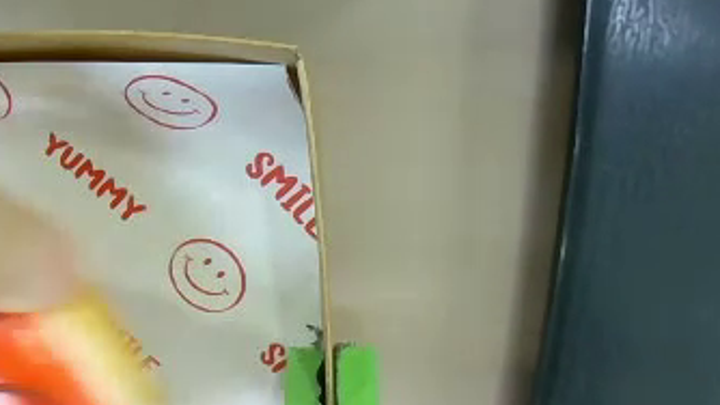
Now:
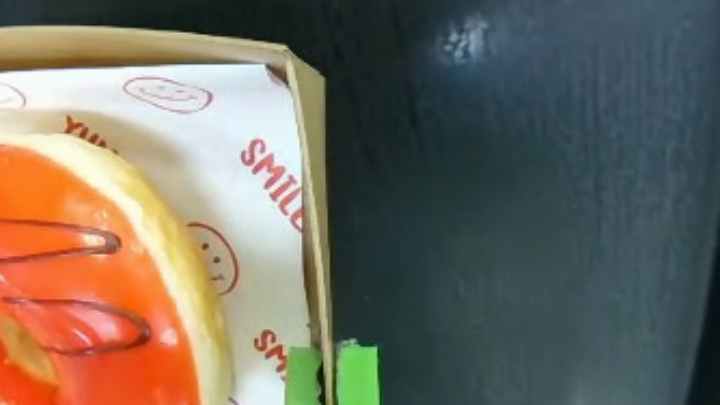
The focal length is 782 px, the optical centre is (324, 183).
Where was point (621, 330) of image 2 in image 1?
out of view
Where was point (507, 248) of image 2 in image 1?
out of view
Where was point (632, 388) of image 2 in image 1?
out of view
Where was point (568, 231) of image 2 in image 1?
out of view
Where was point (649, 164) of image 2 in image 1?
out of view
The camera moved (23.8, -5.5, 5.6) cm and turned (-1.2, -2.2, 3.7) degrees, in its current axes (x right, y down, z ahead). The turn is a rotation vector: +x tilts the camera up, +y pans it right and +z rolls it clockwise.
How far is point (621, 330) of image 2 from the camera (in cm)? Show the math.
Same point in image 1: out of view, so can't triangulate
Depth by eye ≈ 24.7 cm
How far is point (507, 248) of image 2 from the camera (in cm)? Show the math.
Same point in image 1: out of view, so can't triangulate
Depth by eye ≈ 23.6 cm
